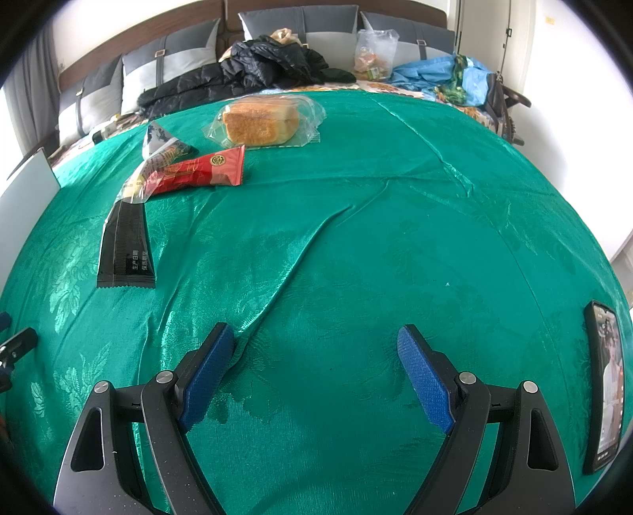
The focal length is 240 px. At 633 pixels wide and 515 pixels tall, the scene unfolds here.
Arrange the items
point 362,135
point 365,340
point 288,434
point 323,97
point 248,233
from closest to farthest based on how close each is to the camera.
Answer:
point 288,434 → point 365,340 → point 248,233 → point 362,135 → point 323,97

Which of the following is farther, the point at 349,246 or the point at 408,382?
the point at 349,246

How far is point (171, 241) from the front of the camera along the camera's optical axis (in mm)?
161

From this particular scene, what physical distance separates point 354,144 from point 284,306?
0.206m

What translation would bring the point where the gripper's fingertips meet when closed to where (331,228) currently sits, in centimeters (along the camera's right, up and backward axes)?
(1.2, 6.0, -3.6)

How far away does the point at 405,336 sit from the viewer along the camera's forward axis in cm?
10.7

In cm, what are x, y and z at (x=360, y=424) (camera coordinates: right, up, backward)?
(2.2, -7.4, -9.2)

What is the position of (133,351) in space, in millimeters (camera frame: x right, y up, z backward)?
(-106, -53, -109)

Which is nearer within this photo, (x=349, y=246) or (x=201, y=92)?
(x=349, y=246)

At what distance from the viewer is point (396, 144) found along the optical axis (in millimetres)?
253

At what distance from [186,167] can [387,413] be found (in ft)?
0.755

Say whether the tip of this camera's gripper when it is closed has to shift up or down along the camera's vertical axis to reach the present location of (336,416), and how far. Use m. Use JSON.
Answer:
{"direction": "down", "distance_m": 0.034}

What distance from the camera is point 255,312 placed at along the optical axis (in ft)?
0.421

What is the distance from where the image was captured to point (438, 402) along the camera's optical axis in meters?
0.065

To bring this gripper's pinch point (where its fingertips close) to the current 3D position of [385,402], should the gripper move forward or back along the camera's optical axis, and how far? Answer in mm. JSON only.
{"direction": "back", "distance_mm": 31}

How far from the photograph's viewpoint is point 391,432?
0.292ft

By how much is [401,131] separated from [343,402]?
32.1cm

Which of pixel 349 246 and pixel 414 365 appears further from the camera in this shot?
pixel 349 246

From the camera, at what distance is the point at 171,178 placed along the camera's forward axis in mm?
181

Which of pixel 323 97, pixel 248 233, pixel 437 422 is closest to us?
pixel 437 422

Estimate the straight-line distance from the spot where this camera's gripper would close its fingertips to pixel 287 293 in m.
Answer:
0.025

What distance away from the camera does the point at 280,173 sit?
21.0 cm

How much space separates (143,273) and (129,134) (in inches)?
18.31

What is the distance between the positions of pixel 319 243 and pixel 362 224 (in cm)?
3.6

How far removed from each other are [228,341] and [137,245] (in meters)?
0.097

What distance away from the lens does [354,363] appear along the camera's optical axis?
11.1 cm

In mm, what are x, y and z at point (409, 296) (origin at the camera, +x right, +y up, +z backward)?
(56, -20, -133)
